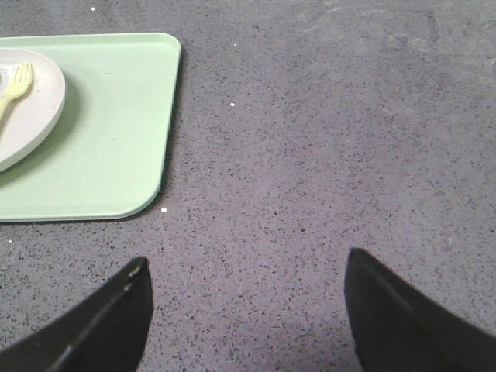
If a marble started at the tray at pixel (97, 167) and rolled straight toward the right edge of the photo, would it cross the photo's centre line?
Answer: yes
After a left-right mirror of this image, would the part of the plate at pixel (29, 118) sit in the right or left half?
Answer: right
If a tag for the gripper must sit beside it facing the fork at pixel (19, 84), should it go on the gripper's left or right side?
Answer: left
